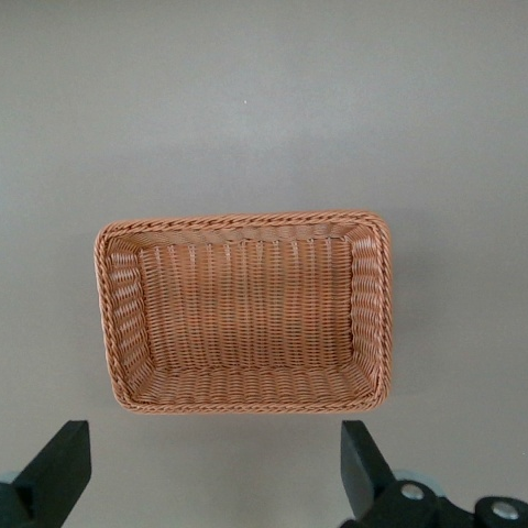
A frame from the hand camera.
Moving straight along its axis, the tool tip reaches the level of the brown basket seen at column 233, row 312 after 40 centimetres.
